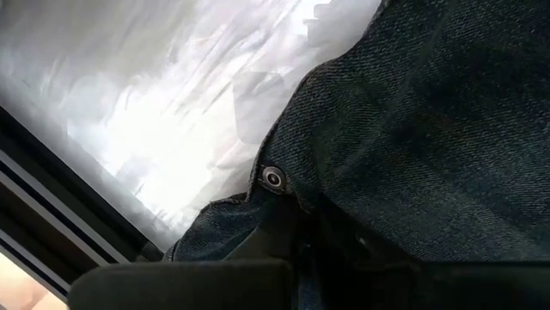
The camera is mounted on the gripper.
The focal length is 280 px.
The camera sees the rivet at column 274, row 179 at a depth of 10.6 cm.
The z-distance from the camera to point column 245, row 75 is 11.9 cm.
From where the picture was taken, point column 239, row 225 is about 11.9 cm away.
